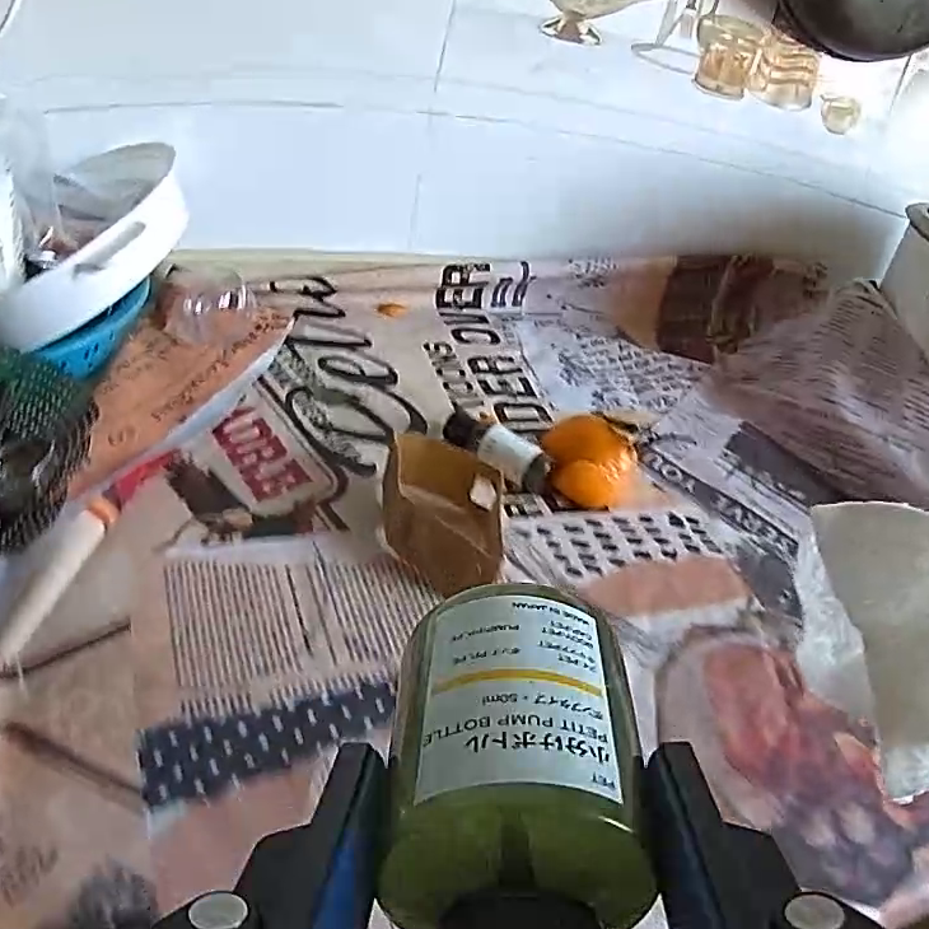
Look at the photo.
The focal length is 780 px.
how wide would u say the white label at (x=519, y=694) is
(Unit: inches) 1.0 in
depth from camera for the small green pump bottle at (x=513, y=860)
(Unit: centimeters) 9.7 cm
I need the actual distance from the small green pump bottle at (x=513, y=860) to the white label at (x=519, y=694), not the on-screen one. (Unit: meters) 0.024 m
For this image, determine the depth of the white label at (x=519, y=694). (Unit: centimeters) 11.1 cm
